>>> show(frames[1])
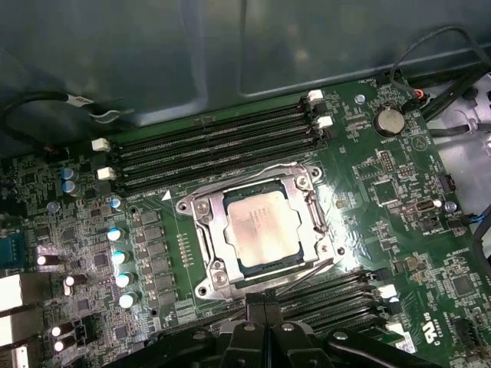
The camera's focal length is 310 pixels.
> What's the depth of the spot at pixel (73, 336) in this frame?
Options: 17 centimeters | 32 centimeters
17 centimeters
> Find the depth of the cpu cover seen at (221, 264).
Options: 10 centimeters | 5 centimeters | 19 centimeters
19 centimeters
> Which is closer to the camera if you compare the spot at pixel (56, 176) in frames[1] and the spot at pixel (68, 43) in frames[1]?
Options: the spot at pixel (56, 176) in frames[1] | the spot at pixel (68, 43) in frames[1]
the spot at pixel (68, 43) in frames[1]
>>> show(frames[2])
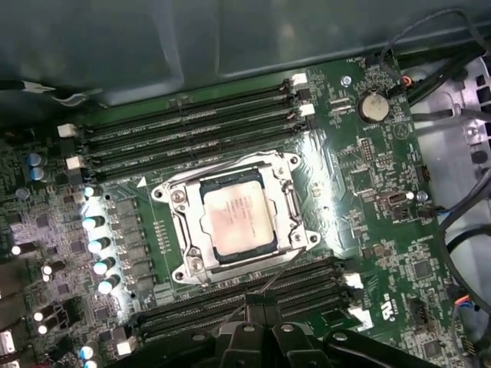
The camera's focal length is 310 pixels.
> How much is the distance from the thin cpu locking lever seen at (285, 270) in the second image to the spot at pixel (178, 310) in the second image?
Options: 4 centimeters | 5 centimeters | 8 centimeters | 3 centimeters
8 centimeters
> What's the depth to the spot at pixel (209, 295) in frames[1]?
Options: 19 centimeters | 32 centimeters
19 centimeters
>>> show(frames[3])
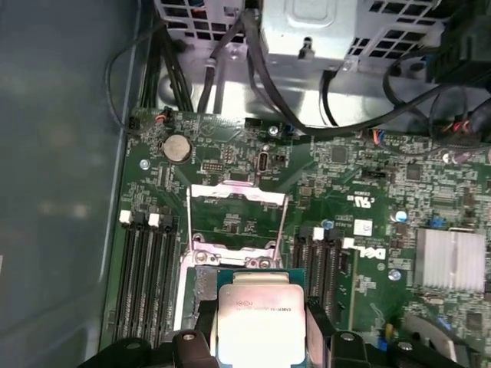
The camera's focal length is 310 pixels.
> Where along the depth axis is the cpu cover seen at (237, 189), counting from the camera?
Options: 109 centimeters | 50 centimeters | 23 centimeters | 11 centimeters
23 centimeters
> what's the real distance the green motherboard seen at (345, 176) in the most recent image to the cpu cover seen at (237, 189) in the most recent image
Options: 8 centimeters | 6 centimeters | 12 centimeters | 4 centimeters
8 centimeters
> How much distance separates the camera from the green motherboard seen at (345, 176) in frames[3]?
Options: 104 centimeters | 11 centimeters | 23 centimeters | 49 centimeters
23 centimeters
